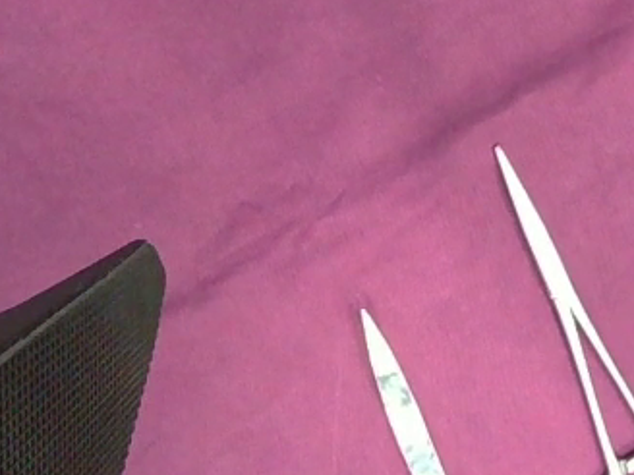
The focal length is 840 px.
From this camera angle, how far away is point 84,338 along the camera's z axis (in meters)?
0.12

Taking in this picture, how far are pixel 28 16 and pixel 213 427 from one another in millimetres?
139

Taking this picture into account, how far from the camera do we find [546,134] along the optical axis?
0.27 metres

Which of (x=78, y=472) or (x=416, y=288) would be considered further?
(x=416, y=288)

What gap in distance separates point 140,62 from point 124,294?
0.14 metres

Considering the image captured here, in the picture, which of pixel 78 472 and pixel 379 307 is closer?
pixel 78 472

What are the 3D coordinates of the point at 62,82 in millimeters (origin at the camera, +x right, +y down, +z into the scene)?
(-74, -46, 252)

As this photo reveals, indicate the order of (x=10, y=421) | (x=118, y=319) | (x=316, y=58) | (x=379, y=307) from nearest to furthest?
(x=10, y=421), (x=118, y=319), (x=316, y=58), (x=379, y=307)

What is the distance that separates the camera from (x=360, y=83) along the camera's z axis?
25.9 cm

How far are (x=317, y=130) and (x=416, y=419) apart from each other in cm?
10.3

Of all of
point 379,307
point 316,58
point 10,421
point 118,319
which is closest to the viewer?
point 10,421

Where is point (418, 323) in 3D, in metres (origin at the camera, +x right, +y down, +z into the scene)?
(0.034, 0.028, 0.278)

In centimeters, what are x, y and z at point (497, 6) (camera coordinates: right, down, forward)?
(5.8, -7.3, 25.6)

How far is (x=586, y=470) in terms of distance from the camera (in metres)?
0.30

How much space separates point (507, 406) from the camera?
287 millimetres

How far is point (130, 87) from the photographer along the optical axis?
0.833 ft

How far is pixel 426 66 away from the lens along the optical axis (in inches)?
10.19

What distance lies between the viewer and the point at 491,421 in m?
0.29

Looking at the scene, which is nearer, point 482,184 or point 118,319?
point 118,319

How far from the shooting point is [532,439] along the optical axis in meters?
0.29

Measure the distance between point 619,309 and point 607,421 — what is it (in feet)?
0.14

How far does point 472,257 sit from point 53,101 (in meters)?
0.14

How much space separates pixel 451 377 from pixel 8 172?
154 mm
